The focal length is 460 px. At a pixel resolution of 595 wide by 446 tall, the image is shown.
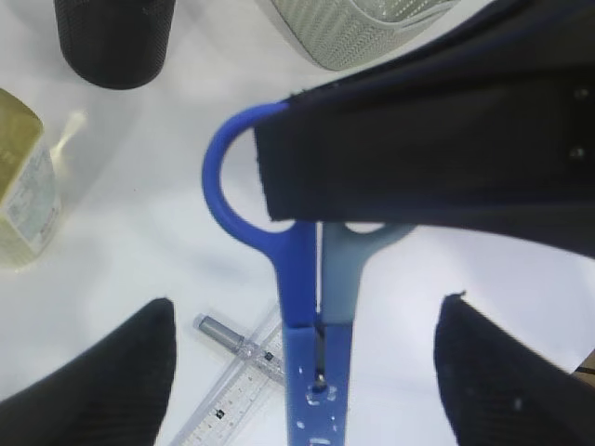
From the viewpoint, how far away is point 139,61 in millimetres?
346

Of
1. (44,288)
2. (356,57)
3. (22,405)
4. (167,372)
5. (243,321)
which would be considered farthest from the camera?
(356,57)

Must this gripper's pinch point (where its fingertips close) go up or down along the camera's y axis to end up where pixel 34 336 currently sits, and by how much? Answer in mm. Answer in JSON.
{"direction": "down", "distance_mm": 50}

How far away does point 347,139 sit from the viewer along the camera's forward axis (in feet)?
0.284

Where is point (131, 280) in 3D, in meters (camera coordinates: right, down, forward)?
(-0.117, 0.051, 0.324)

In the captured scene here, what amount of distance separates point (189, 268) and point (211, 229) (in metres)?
0.035

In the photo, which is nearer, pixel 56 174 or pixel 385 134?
pixel 385 134

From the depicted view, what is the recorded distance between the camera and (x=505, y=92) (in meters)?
0.077

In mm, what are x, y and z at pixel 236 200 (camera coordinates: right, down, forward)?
(-50, -6, 371)

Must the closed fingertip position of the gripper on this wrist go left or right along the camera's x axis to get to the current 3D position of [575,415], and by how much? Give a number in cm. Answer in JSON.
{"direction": "right", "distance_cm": 3.9}

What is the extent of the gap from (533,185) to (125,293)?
0.971 ft

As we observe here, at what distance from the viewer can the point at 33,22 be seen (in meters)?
0.353

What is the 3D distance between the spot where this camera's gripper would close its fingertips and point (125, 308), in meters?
0.234

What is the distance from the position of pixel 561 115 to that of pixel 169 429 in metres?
0.308

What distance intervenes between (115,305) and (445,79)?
0.294 meters

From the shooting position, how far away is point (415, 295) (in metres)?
0.406

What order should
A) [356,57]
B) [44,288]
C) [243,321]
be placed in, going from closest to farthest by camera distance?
[44,288] → [243,321] → [356,57]

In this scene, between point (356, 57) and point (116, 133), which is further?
point (356, 57)

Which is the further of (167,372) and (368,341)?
(368,341)

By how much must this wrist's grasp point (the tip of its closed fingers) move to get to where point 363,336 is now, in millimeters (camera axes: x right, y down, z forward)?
(52, 74, 256)

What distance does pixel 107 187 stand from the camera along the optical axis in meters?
0.337

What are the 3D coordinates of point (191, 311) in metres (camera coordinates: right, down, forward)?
(-0.077, 0.075, 0.332)

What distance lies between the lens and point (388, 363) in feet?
1.238

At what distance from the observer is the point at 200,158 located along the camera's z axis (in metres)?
0.370

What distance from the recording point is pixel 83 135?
1.122ft

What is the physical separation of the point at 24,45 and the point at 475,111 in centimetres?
37.1

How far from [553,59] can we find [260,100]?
0.349 m
